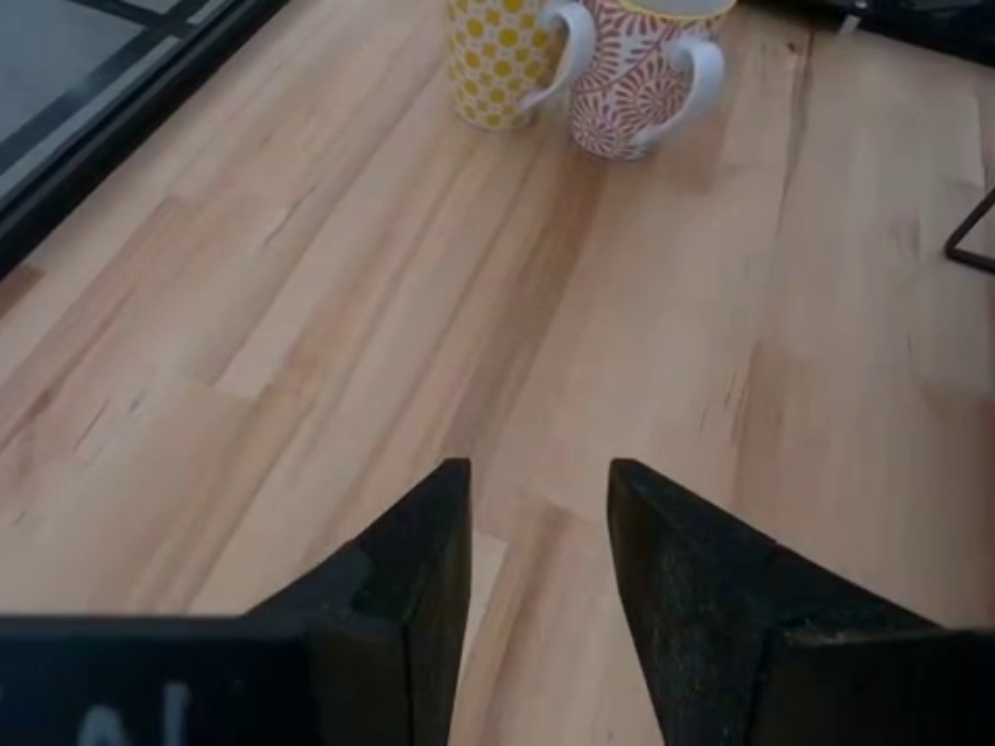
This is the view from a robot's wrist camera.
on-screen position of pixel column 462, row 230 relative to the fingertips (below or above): above
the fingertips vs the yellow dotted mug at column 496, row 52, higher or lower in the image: lower
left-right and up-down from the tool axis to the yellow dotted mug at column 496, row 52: 0.008 metres to the left, 0.103 metres up
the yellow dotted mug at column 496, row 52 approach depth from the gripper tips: 0.346 metres
